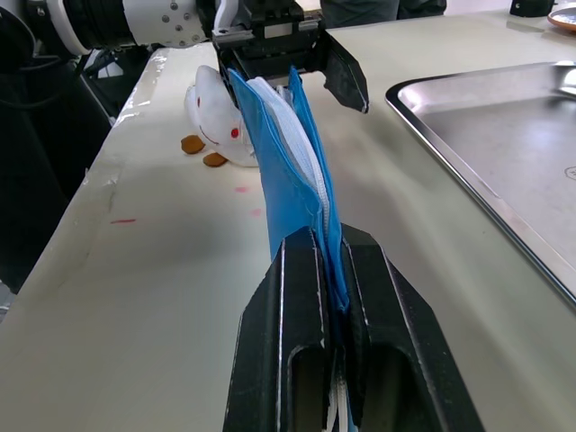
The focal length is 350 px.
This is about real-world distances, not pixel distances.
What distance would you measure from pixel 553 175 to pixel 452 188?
69 millimetres

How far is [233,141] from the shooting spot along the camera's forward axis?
0.264m

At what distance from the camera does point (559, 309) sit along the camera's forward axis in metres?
0.149

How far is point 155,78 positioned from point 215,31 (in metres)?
0.319

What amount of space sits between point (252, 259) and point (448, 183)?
0.453 ft

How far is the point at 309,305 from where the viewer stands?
0.063 meters

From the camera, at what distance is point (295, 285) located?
6.6 centimetres

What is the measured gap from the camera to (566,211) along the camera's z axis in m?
0.198

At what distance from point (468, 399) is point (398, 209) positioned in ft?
0.548

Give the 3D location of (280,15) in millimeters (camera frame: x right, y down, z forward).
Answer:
(-4, -121, 216)

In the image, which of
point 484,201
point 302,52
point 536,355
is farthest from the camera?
point 302,52

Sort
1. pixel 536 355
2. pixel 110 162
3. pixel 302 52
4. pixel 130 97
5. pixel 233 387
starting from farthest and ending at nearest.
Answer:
pixel 130 97
pixel 110 162
pixel 302 52
pixel 536 355
pixel 233 387

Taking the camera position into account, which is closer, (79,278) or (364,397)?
(364,397)

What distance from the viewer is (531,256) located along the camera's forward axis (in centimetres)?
16.0

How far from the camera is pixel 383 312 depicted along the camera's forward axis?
0.203ft

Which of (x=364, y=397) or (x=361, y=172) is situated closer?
(x=364, y=397)

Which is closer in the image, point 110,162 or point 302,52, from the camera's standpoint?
point 302,52

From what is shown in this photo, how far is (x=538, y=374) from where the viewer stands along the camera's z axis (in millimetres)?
128

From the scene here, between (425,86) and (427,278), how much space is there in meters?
0.219

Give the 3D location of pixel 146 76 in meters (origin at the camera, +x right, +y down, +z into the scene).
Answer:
(-0.206, -0.200, 0.516)

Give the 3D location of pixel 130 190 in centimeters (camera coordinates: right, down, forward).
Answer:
(-11.8, -1.7, 26.7)

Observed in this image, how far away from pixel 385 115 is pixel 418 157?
0.078m

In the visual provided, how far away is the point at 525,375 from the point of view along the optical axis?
0.128 m
